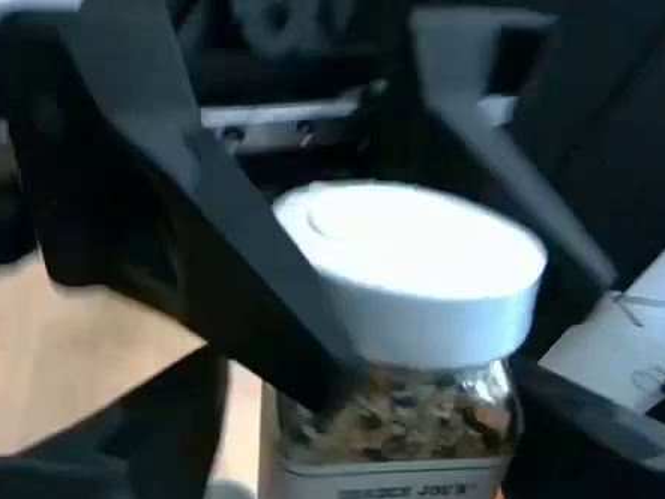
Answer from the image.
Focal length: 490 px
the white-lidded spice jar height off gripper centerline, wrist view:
0.003 m down
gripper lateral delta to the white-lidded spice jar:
0.003 m right
